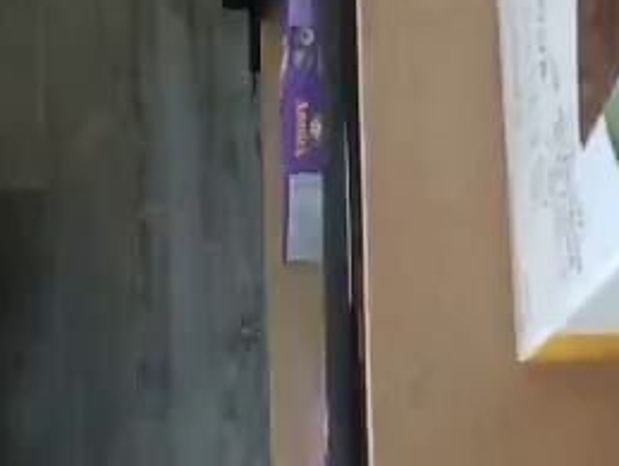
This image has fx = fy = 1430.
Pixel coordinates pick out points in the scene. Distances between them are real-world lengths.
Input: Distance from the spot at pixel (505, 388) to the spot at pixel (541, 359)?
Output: About 9 millimetres
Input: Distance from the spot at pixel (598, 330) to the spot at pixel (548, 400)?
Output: About 32 millimetres
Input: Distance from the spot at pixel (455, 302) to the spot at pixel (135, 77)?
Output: About 812 millimetres
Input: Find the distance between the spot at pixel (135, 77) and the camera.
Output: About 1070 millimetres
